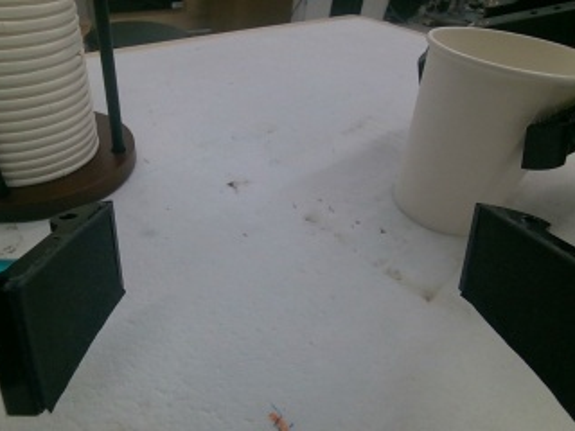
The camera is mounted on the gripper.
Euclidean distance pixel (291, 110) to the cup seen at (478, 126) = 17.2 cm.
the cup seen at (478, 126) depth = 17.8 cm.
more remote of pixel (200, 340) and pixel (291, 123) = Pixel (291, 123).
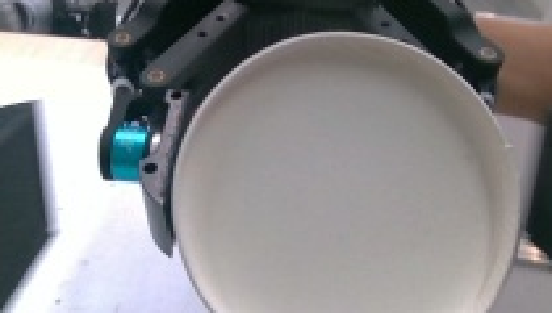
Euclidean distance pixel (132, 193) to pixel (293, 135) = 31.7 cm.
pixel (253, 182) depth = 10.9 cm.
more remote of pixel (177, 293) and pixel (293, 135) = Pixel (177, 293).
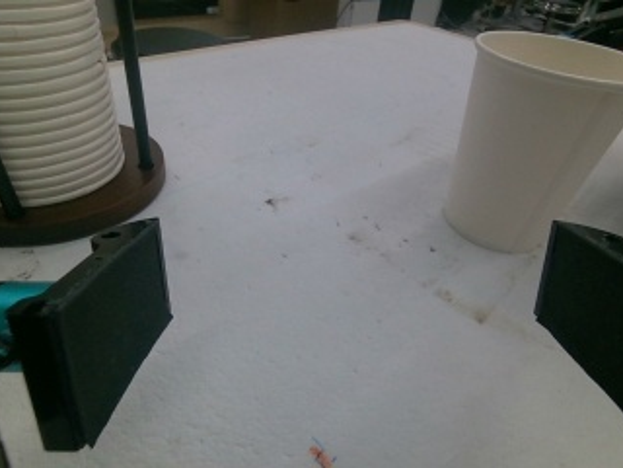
Euclidean distance the cup seen at (544, 137) to pixel (215, 385) = 16.0 cm.
pixel (283, 145) depth = 28.5 cm.
more remote of the cup seen at (544, 137) and pixel (191, 387) = The cup seen at (544, 137).
